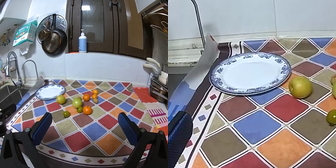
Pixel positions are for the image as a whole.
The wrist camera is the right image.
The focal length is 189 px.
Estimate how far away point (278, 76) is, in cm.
47.5
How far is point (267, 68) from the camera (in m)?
0.52
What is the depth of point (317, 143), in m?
0.29
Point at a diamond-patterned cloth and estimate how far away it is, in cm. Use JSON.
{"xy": [284, 145], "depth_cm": 29.2}
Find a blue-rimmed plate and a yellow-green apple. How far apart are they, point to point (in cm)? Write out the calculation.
Blue-rimmed plate: at (223, 72), depth ≈ 51.7 cm
Yellow-green apple: at (300, 87), depth ≈ 38.3 cm
Gap in the image plane ≈ 19.6 cm
Depth gap = 51.7 − 38.3 = 13.4 cm
Distance = √(gap in the image plane² + depth gap²) = √(19.6² + 13.4²) = 23.7 cm
